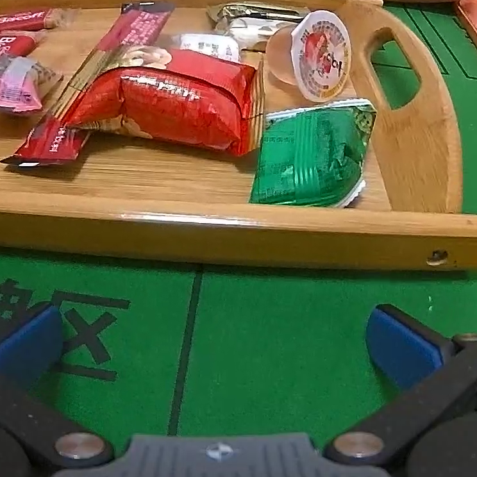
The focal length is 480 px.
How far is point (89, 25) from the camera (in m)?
0.326
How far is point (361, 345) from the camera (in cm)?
15.2
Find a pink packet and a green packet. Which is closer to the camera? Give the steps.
Pink packet: pixel (15, 84), depth: about 21.2 cm
Green packet: pixel (314, 147), depth: about 17.7 cm
Compare the depths: 17.7 < 21.2
Closer: green packet
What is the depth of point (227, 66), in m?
0.210
